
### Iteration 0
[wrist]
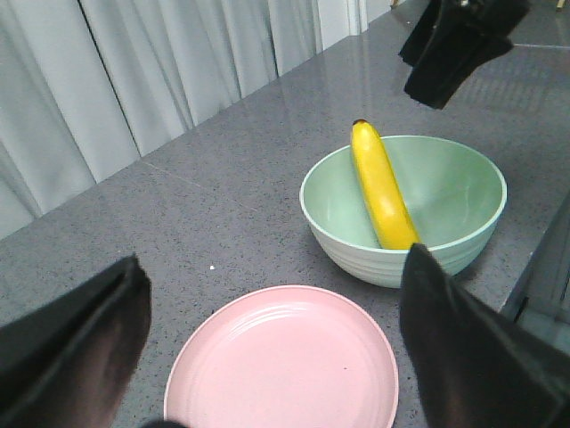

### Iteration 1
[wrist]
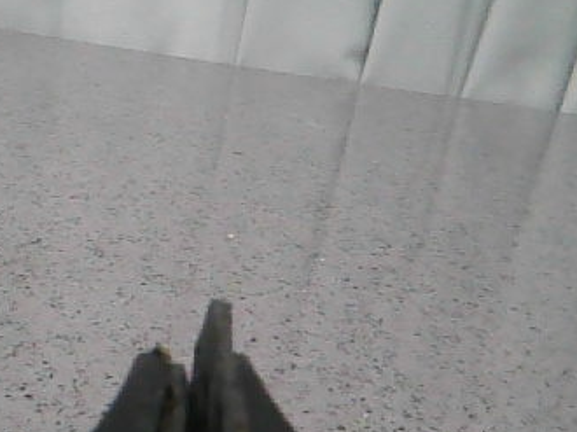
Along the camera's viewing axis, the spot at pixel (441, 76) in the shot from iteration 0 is thirty-one centimetres out.
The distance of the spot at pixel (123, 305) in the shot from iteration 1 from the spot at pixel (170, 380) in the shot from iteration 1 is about twenty-three centimetres.
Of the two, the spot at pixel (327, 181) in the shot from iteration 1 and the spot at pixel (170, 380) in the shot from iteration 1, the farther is the spot at pixel (327, 181) in the shot from iteration 1.
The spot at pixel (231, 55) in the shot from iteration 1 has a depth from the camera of seventy-seven centimetres.
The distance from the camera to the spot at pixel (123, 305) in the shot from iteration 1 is thirty-three centimetres.
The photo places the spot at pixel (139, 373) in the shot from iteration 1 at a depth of eleven centimetres.
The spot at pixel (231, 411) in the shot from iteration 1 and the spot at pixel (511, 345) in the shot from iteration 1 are twenty-nine centimetres apart.
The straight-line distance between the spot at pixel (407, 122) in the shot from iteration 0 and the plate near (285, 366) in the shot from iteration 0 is forty-eight centimetres.
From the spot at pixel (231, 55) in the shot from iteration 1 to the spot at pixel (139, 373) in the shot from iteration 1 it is sixty-nine centimetres.
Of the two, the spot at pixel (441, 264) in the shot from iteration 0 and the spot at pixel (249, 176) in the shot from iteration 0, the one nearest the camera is the spot at pixel (441, 264) in the shot from iteration 0.
